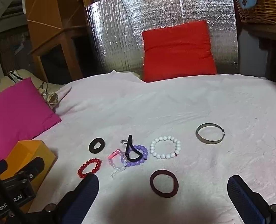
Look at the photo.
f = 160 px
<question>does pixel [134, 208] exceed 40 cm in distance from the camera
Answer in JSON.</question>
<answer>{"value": false}</answer>
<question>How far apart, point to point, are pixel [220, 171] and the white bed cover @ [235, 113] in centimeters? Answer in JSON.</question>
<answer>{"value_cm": 19.4}</answer>
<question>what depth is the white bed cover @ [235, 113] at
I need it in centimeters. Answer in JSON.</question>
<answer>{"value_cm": 33.9}</answer>
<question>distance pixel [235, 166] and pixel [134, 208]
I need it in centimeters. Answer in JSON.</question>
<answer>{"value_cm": 18.0}</answer>
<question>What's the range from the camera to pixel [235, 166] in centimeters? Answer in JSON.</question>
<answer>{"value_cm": 21.2}</answer>
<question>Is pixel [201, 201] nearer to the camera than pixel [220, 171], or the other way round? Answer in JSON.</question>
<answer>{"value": "pixel [201, 201]"}</answer>
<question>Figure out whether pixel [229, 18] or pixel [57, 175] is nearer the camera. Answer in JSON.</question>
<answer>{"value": "pixel [57, 175]"}</answer>
